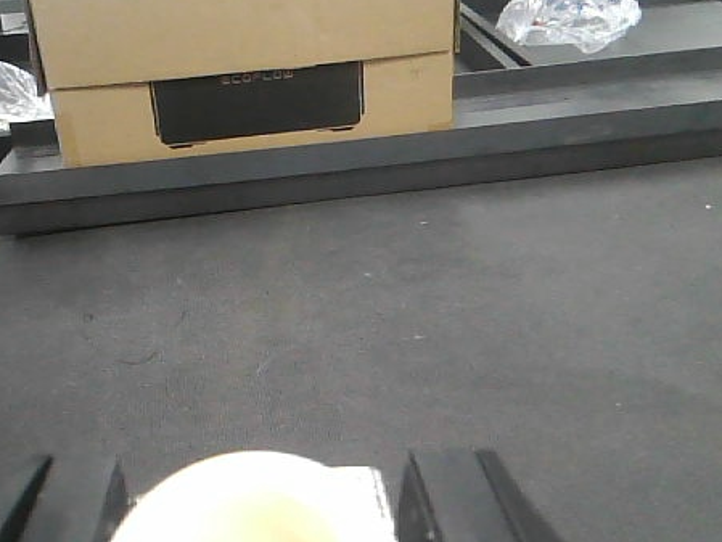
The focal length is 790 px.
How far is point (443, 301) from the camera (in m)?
0.780
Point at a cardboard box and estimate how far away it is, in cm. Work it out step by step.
Location: (245, 45)
Edges: (41, 66), (452, 24)
Apparent size = √((452 − 41)² + (66 − 24)²) = 413 px
True size ≈ 45.9 cm
Depth = focal length × true size ÷ apparent size = 790 × 45.9 ÷ 413 = 87.8 cm
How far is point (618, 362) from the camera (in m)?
0.688
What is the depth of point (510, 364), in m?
0.694
